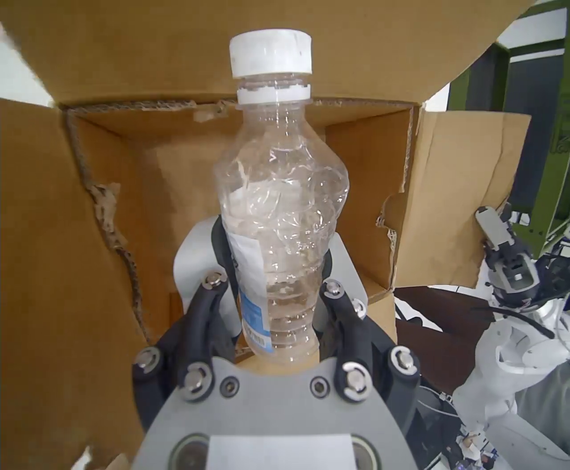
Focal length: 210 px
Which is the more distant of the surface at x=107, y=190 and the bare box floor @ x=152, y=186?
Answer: The bare box floor @ x=152, y=186.
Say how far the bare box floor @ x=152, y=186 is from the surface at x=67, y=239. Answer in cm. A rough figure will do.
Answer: 19 centimeters.
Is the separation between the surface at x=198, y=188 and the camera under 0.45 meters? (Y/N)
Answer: Y.
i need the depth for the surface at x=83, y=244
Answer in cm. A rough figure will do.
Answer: 12 centimeters.
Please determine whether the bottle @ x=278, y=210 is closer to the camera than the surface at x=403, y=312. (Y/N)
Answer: Y.
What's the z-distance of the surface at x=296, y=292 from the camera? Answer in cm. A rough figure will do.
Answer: 11 centimeters.
